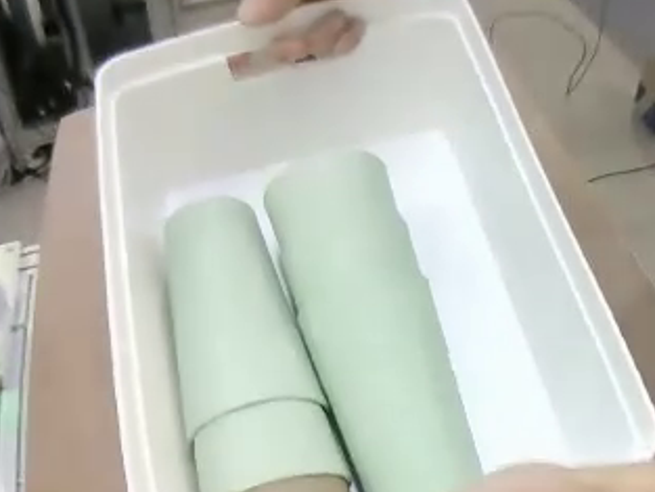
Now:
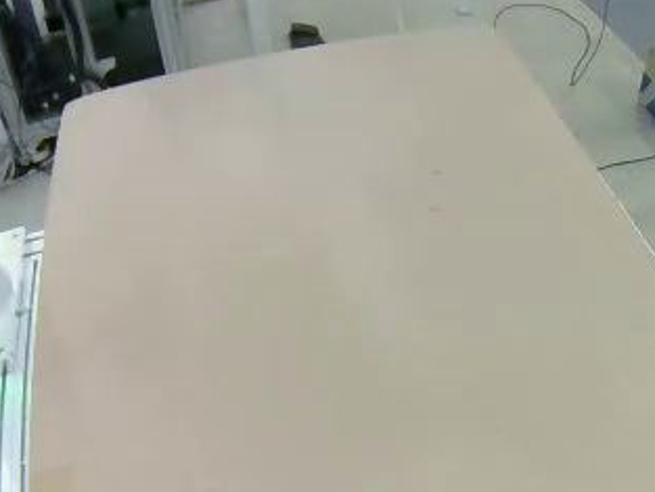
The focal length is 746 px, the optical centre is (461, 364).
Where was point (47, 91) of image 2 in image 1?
[43, 97]
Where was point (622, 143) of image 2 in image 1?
[616, 153]
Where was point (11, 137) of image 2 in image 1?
[7, 143]
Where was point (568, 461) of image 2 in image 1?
hidden
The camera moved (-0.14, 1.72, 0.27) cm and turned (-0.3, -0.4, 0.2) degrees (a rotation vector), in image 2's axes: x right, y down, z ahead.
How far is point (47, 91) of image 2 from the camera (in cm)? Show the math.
Same point in image 1: (43, 97)
Lens distortion: too large to triangulate
Depth ≈ 216.8 cm
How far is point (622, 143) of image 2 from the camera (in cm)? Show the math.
Same point in image 1: (616, 153)
Lens distortion: too large to triangulate
Depth ≈ 234.9 cm
